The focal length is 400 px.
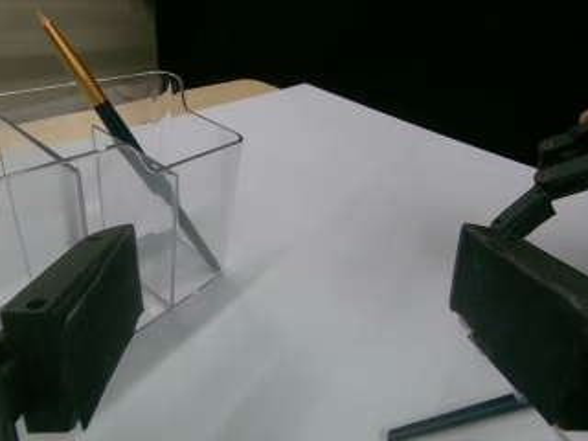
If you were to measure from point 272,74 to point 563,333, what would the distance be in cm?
143.0

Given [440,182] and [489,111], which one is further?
[489,111]

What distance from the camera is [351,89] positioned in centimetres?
125.4

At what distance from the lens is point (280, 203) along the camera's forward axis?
30.8 centimetres

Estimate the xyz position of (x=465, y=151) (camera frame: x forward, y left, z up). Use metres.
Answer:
(0.475, -0.195, 0.079)

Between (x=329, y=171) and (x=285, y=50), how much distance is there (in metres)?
1.088

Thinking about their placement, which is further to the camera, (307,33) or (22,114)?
(307,33)

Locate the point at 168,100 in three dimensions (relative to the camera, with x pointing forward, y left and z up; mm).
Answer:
(202, 66, 63)

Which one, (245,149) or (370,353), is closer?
(370,353)

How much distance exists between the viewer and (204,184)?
0.174 meters

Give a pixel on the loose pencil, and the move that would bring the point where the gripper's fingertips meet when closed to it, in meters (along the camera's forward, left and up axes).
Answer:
(456, 418), offset (0.068, -0.072, -0.080)

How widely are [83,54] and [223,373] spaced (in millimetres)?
1614

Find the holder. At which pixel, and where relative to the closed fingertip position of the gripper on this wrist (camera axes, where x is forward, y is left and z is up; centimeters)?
(52, 184), offset (-0.2, 7.1, 1.8)

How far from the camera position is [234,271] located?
236mm

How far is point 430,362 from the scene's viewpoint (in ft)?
0.691

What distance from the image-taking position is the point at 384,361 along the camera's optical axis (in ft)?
0.674

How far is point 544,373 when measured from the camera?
0.234ft

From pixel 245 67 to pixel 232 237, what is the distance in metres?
1.312

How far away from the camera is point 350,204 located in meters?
0.327
